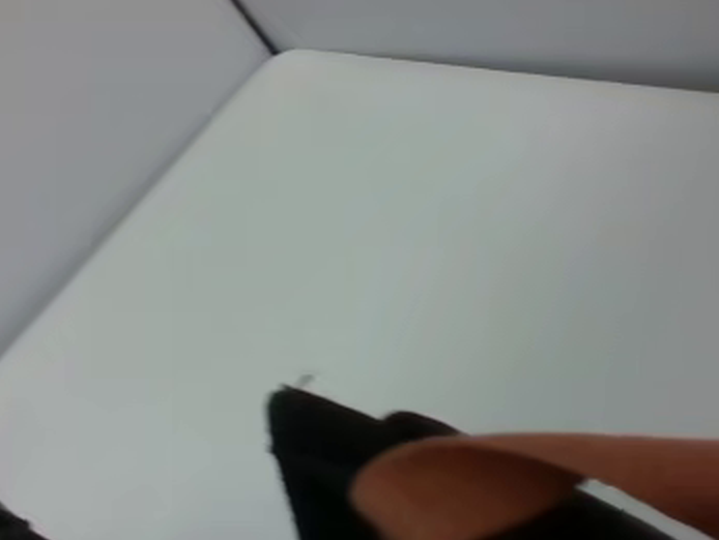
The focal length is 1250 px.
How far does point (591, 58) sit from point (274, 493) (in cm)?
26.5

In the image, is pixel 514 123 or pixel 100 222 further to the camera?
pixel 100 222

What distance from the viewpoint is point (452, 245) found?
593mm

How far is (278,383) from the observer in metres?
0.596

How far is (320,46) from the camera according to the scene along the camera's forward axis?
2.615 ft

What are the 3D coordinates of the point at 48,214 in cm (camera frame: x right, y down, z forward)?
(-19.4, -3.4, 78.9)

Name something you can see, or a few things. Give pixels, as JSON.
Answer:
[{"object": "handle", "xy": [688, 493]}]

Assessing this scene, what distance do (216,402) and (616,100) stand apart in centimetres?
24.1

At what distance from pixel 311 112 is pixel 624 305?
1.004 feet

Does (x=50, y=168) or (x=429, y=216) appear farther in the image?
(x=50, y=168)

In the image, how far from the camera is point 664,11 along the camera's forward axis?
1.858ft

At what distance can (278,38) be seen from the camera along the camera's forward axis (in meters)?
0.825

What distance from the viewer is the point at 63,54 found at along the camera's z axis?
775mm

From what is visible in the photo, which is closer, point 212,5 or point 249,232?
point 249,232

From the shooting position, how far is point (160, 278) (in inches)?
28.54

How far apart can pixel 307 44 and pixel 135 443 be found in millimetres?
298

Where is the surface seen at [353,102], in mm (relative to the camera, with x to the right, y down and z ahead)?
(-4, -97, 738)

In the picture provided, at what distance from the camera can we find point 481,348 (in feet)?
1.750
